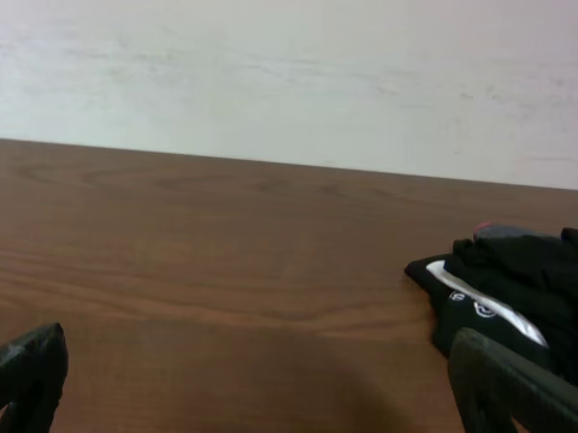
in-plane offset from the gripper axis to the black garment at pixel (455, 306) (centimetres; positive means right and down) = (16, 13)
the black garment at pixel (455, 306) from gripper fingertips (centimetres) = 28
